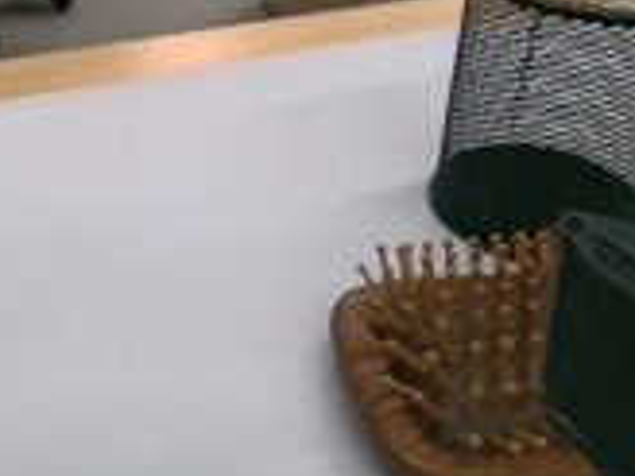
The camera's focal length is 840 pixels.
Query: distance from camera to the brush seen at 462,373? Answer in centimeters. Leave out the unit.
Result: 24.0
Query: Determine whether the spot at pixel 13,214 or the spot at pixel 404,102 is closer to the camera.
Result: spot at pixel 13,214
Query: How far into the scene is the spot at pixel 222,408, counting from the camera? Answer in centimeters. Leave out the unit.
Result: 24.9
Query: Nearer to camera: the spot at pixel 563,392, or the spot at pixel 133,172?
Result: spot at pixel 563,392
Query: If you measured from the camera, would the spot at pixel 625,315 or the spot at pixel 362,408 be closer?
Result: spot at pixel 625,315
Query: How distant is the brush seen at 462,373 from the spot at pixel 563,392? Answer in centimeters. Leave out the unit.
Result: 13.9
